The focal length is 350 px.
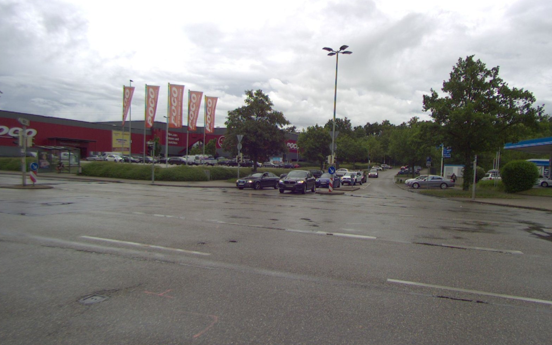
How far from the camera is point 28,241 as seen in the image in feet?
19.7

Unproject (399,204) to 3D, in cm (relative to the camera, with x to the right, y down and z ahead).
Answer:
(566, 143, 1553)

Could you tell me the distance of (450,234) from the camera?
8.23 meters

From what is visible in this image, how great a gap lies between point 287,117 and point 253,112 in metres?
3.85

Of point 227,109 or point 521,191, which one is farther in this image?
point 227,109

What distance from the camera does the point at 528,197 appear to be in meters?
22.5

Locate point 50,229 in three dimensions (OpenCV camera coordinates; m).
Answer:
(-4.51, 1.09, 7.07)

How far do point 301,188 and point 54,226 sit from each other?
18.0 m

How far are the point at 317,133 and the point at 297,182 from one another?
36989mm

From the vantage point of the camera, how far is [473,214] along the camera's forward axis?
12639 mm

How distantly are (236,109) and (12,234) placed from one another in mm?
32268

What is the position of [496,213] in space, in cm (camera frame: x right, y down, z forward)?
(882, 156, 1344)

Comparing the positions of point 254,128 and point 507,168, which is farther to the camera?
point 254,128

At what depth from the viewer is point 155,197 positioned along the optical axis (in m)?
14.7

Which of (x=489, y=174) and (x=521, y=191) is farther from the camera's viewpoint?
(x=489, y=174)

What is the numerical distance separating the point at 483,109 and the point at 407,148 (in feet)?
93.8

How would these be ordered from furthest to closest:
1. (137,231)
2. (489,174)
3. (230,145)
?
(489,174) > (230,145) > (137,231)

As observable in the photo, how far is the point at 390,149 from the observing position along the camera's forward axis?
2135 inches

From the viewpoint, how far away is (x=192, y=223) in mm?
8587

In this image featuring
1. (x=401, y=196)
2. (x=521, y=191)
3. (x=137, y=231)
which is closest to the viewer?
(x=137, y=231)

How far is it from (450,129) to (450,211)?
19.9 metres

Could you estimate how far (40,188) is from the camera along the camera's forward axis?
1610 centimetres

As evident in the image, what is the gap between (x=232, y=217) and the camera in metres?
9.68
